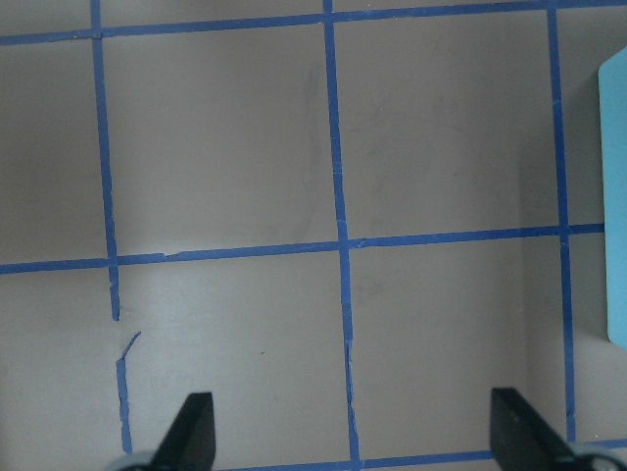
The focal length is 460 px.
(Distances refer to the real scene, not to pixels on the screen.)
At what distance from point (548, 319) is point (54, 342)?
0.533 m

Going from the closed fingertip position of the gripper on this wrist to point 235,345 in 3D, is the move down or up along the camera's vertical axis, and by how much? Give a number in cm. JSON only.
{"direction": "down", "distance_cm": 6.1}

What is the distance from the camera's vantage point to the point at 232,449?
495 millimetres

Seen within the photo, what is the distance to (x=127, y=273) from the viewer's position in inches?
19.17

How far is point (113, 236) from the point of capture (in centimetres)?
48.6

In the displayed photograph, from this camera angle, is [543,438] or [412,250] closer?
[543,438]

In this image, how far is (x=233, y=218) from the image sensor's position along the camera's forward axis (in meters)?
0.485

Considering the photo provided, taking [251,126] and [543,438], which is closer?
[543,438]

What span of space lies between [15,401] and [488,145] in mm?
580

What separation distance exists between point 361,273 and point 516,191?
188 millimetres

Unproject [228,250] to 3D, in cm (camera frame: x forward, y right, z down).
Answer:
(48.7, -9.3, 1.6)

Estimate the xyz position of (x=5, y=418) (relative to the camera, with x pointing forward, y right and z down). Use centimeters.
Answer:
(49.2, -33.8, 19.9)

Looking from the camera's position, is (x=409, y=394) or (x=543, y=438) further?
(x=409, y=394)

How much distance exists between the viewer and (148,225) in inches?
19.10

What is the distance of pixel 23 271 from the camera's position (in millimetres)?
486

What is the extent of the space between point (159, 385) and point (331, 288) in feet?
0.699

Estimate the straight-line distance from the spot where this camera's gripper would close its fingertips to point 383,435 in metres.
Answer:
0.376

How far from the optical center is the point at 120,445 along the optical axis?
0.494 metres

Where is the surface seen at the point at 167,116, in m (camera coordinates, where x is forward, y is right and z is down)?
(0.481, -0.157, -0.126)

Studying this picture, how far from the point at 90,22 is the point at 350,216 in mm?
341

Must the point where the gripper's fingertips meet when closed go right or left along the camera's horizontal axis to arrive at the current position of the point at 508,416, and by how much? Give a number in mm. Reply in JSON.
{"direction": "right", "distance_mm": 44}

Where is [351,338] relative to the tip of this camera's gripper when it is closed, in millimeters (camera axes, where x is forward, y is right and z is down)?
(331, 27, 53)

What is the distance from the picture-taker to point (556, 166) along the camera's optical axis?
486mm

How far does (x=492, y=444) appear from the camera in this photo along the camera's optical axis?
0.474 feet

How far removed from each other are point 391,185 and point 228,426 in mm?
313
